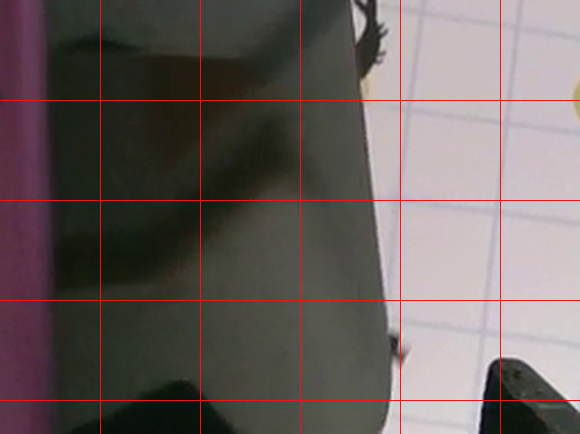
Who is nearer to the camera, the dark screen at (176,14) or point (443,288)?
dark screen at (176,14)
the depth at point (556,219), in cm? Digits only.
65.5
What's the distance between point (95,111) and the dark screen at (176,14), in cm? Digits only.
1.6
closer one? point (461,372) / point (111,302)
point (111,302)
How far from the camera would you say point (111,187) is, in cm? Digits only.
7.2
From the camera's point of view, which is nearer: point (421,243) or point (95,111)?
point (95,111)
